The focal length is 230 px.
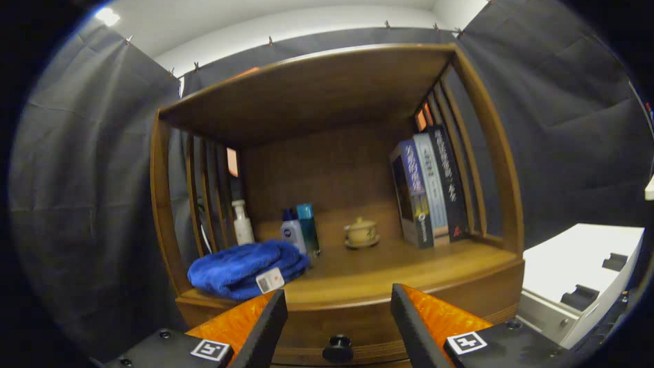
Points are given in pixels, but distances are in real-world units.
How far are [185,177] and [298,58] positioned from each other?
44.49 inches

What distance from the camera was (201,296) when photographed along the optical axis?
29.6 centimetres

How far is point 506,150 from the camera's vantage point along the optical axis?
0.799 ft

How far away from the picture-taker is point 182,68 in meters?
1.425

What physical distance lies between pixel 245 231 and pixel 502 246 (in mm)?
563

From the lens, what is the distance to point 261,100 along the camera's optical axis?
1.357 feet

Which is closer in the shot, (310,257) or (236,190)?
(310,257)

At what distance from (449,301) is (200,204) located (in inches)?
20.15

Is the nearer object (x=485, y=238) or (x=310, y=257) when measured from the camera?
(x=485, y=238)

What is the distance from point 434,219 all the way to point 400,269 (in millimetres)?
147

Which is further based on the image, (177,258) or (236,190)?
(236,190)

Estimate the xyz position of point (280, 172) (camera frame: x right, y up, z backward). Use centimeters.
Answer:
(-13.9, 4.2, -67.0)

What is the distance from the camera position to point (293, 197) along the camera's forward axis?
2.156 ft

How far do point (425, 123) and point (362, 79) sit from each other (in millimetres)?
270

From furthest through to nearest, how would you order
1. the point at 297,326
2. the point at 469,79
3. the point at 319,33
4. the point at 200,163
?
the point at 319,33, the point at 200,163, the point at 469,79, the point at 297,326

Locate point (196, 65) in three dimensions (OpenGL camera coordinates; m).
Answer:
(-1.085, 1.150, -1.394)

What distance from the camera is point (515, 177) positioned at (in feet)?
0.779

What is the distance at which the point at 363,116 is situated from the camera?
0.582 m

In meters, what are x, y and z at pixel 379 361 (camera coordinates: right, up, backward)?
(0.068, -0.276, -0.209)

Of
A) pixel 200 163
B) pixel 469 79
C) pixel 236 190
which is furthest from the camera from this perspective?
pixel 236 190

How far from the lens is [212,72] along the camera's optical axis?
4.443 ft

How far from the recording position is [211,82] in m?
1.329

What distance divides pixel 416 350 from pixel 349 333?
0.735 feet
